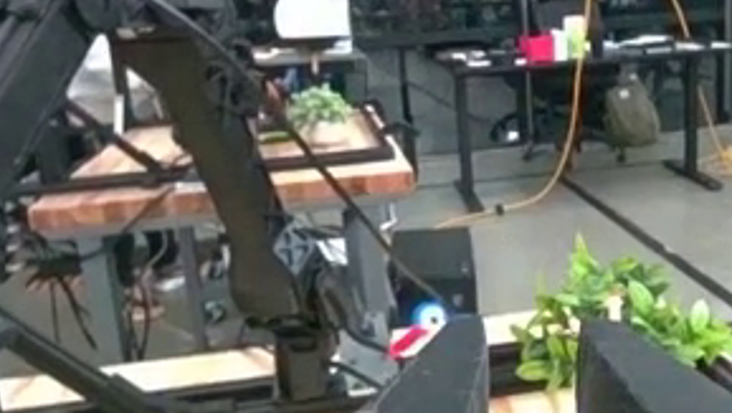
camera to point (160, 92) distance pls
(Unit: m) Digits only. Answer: 0.593
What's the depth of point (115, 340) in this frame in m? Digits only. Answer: 1.858
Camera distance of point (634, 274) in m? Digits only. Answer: 0.624
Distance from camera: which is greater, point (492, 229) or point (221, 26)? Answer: point (492, 229)
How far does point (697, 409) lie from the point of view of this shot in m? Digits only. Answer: 0.075
